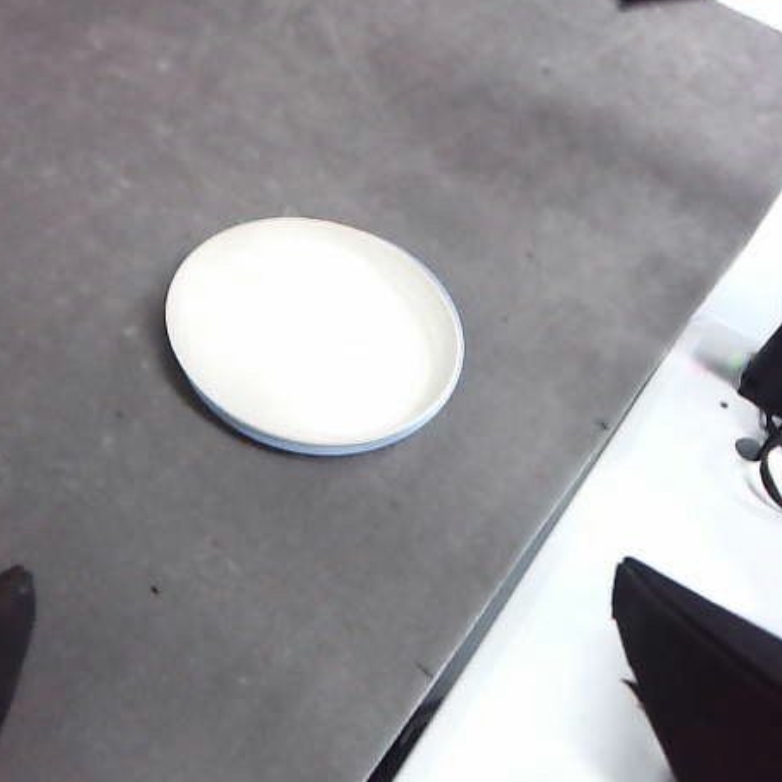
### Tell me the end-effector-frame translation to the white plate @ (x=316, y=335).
left by 9 millimetres, down by 84 millimetres, forward by 433 millimetres

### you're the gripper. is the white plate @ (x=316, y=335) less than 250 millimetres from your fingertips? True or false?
false

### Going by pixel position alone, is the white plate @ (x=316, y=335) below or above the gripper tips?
above

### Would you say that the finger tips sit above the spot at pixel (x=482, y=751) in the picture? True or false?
true

